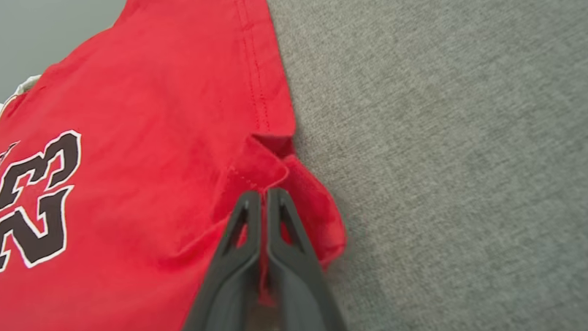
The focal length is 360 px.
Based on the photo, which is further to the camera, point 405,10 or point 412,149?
point 405,10

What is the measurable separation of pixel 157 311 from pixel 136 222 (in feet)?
0.137

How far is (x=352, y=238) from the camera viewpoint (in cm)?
12.1

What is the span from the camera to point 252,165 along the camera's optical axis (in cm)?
12.6

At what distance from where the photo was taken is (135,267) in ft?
0.466

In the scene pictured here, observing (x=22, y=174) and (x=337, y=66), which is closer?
(x=337, y=66)

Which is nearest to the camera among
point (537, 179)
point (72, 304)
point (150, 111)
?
point (537, 179)

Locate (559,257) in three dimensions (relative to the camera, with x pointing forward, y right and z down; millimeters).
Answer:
(99, 68, 24)

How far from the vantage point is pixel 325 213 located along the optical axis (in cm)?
12.0

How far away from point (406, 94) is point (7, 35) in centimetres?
68.7

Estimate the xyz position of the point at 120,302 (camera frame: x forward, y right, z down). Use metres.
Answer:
(0.133, -0.067, 0.054)

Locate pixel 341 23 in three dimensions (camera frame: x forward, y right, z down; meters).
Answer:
(0.168, 0.022, -0.065)

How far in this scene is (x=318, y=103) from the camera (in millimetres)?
151

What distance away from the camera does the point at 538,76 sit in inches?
4.77

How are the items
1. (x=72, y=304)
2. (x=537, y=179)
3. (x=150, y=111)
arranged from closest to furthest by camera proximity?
(x=537, y=179)
(x=72, y=304)
(x=150, y=111)

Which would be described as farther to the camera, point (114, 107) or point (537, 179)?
point (114, 107)

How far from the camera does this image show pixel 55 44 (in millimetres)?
584

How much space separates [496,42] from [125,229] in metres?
0.161

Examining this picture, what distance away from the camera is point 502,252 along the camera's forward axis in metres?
0.104

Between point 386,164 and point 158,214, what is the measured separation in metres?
0.093

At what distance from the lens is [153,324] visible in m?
0.123

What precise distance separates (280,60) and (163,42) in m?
0.089
